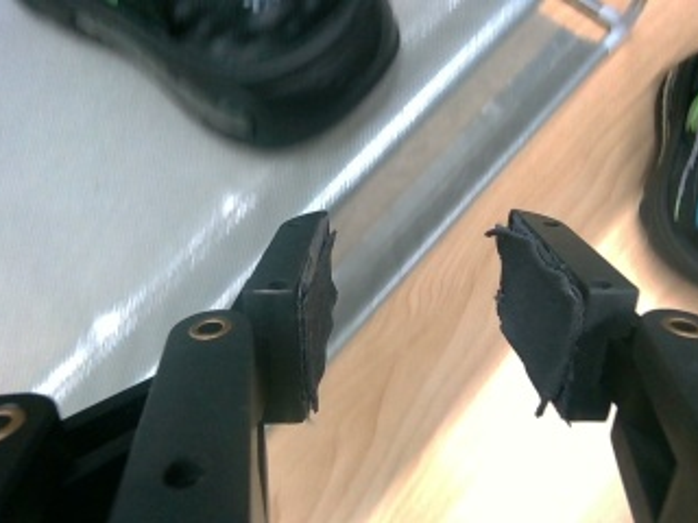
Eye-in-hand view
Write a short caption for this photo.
An open black gripper hovers over a pale wooden surface and a shiny grey sheet, with dark footwear nearby.

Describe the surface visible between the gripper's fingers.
It is a light wood-grain surface, with the edge of a shiny grey sheet along one side.

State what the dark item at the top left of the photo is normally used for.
Wearing on a foot

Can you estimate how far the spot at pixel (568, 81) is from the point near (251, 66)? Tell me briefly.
Estimated: 30.0 cm.

